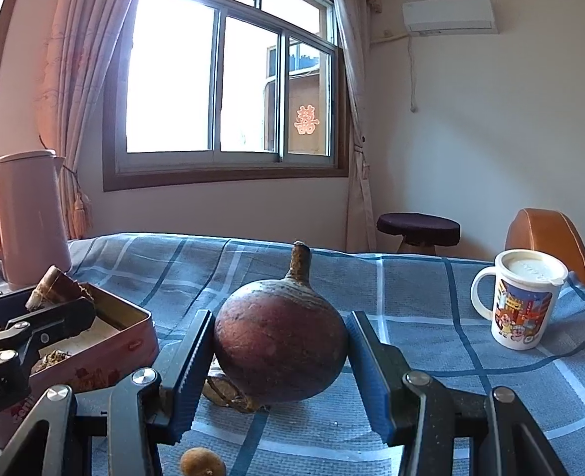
What is the distance between the camera and the tabletop at (512, 371)? Measure in millimeters. Just the number.
235

depth check: point (329, 359) beyond point (236, 214)?
No

Of the two, point (329, 383) and point (107, 407), which one is farther back?
point (329, 383)

Camera-to-point (249, 440) range? Measure in millimeters. Just the number.
182

How long would a straight line from the tabletop at (512, 371) to point (329, 359) be? Measure in millimeters. Just the number.
276

